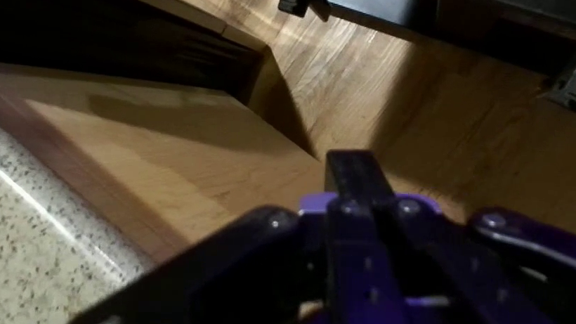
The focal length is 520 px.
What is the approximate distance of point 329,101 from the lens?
1076 mm

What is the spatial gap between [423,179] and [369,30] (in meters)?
0.316

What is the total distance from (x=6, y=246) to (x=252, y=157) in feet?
1.427

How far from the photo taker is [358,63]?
1.051m

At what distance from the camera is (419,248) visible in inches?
4.38

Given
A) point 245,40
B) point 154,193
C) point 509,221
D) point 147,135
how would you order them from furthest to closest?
point 245,40
point 147,135
point 154,193
point 509,221

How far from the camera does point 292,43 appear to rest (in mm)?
1085

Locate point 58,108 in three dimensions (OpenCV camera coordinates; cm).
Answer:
(-20.7, -4.8, 45.1)

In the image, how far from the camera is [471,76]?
3.268 ft

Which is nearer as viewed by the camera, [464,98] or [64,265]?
[64,265]

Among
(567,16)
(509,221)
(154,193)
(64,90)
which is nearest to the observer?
(509,221)

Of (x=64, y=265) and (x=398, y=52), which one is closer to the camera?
(x=64, y=265)

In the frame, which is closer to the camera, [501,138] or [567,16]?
[567,16]

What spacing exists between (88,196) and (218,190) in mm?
183

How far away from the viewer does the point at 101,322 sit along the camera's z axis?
3.50 inches

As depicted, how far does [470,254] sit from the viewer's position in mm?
105

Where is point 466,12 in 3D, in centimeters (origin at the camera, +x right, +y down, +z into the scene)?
(23.0, -19.4, 67.3)

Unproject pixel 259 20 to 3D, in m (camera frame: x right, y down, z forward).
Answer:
(-0.062, -0.307, 1.100)

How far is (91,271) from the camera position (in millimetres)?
276

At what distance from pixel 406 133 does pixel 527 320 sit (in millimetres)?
977

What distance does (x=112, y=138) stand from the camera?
0.467 m

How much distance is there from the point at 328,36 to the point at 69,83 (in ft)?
2.142

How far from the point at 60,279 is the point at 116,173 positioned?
149 mm
